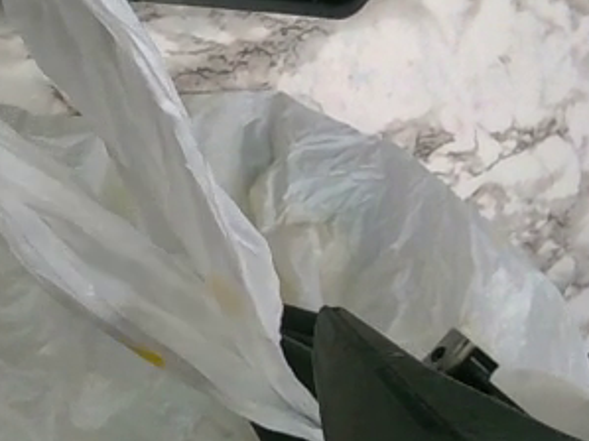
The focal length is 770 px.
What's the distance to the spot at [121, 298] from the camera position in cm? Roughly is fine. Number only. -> 15
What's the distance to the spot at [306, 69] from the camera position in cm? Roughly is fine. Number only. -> 41
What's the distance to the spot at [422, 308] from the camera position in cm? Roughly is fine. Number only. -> 30
